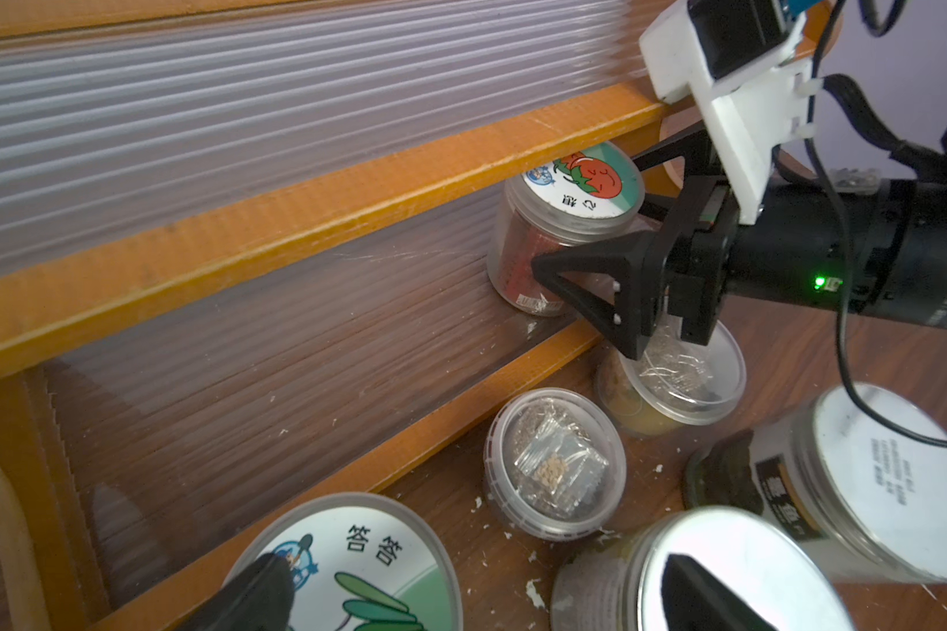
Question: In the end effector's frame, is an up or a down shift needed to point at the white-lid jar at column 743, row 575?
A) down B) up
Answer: A

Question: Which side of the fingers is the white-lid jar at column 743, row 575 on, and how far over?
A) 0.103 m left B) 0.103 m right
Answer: B

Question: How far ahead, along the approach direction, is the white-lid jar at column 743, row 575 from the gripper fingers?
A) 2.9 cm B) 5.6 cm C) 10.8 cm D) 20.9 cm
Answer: A

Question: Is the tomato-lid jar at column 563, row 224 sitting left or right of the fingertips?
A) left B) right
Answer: B

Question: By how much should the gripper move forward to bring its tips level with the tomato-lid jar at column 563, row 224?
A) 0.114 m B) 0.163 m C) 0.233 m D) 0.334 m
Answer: B

